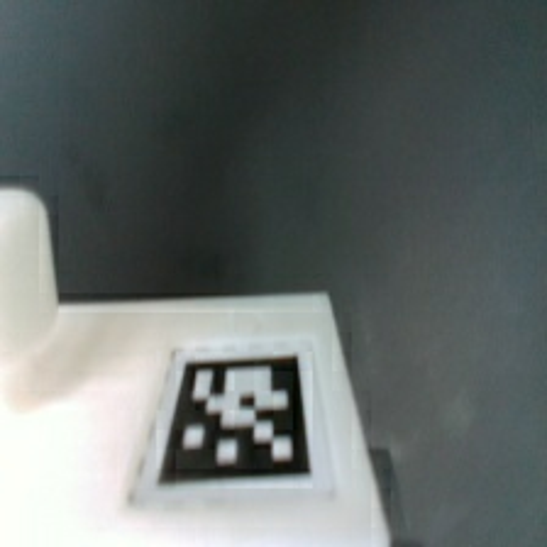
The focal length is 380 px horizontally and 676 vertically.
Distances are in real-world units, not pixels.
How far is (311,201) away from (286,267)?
0.016 m

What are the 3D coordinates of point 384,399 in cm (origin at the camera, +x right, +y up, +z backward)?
(4.2, -2.9, -15.3)

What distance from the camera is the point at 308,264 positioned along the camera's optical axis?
14.1cm

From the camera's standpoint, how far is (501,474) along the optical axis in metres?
0.162

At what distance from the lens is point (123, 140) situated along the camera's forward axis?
0.129 metres

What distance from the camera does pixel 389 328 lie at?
0.148 m

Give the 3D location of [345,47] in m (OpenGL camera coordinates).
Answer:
(0.023, 0.042, -0.129)

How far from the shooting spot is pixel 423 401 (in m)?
0.154

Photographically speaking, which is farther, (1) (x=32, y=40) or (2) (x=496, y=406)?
(2) (x=496, y=406)

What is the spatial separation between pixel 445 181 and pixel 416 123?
17 mm

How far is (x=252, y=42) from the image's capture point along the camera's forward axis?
0.415 feet

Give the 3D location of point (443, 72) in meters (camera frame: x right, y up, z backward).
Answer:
(0.057, 0.038, -0.132)

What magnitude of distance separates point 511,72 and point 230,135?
0.098 m

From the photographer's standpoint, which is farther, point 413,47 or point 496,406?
point 496,406

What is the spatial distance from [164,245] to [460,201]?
0.350 feet

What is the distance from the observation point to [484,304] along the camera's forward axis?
0.148 meters

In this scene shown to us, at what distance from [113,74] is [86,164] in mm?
20

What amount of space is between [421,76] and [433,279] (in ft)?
0.139

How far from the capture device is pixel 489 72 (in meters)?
0.133

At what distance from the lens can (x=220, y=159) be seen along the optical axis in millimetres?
132
